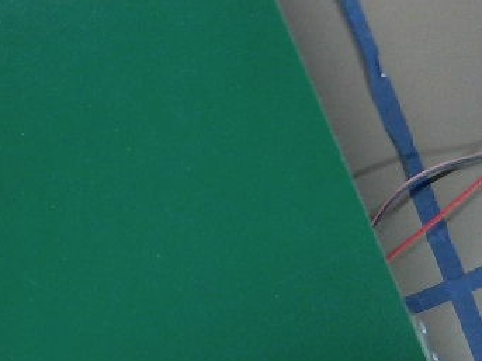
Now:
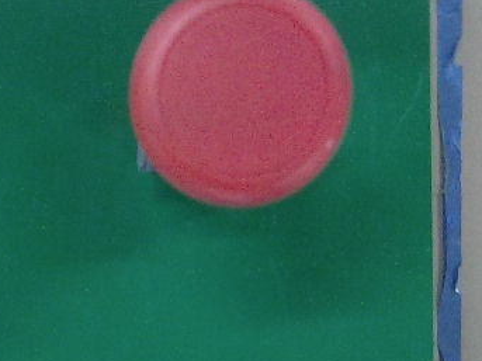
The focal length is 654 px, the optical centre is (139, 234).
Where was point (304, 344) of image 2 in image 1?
[221, 158]
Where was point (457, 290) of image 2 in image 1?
[383, 75]
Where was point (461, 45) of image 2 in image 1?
out of view
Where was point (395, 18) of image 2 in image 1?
out of view
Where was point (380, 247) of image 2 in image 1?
[250, 58]
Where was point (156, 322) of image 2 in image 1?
[101, 183]
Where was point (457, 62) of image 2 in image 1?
out of view
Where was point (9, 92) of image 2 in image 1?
out of view
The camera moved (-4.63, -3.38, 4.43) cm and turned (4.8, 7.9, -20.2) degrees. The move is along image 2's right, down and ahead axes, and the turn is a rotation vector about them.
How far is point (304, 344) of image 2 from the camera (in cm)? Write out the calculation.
In image 1: (221, 158)
Lens distortion: small
With the camera's turn undone = (221, 158) rotated by (-4.8, -7.9, 20.2) degrees = (143, 229)
Parallax in x = 143 - 304 = -161 px
Pixels from centre = 143 - 139 = 4 px
Depth = (focal length · move right - pixels from centre · move ahead) / parallax = (654 · (-4.63) - 4 · 4.43) / (-161) = (-3028.02 - 17.72) / (-161) = -3045.74 / (-161) = 18.9 cm
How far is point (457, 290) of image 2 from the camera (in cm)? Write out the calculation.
In image 1: (383, 75)
Lens distortion: small
With the camera's turn undone = (383, 75) rotated by (-4.8, -7.9, 20.2) degrees = (312, 210)
Parallax in x = 312 - 457 = -145 px
Pixels from centre = 312 - 139 = 173 px
Depth = (focal length · move right - pixels from centre · move ahead) / parallax = (654 · (-4.63) - 173 · 4.43) / (-145) = (-3028.02 - 766.39) / (-145) = -3794.41 / (-145) = 26.2 cm
